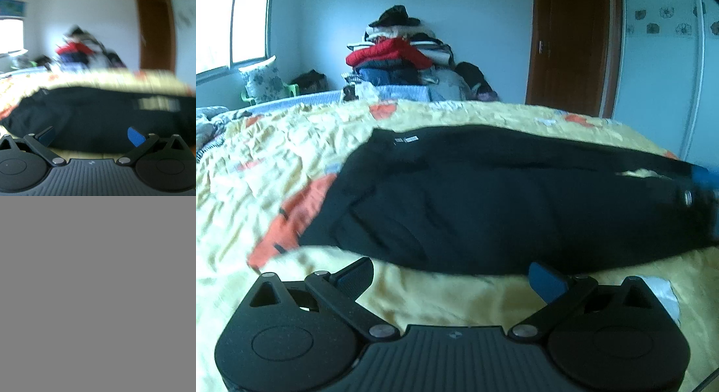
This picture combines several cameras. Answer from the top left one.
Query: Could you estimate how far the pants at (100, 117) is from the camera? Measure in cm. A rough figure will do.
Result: Approximately 28 cm.
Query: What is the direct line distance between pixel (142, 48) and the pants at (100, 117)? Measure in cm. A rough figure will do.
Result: Best guess: 242 cm.
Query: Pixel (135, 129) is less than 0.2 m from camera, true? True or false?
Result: true
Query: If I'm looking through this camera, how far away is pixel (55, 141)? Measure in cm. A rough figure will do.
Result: About 21 cm from the camera.
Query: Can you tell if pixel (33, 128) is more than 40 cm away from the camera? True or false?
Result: false
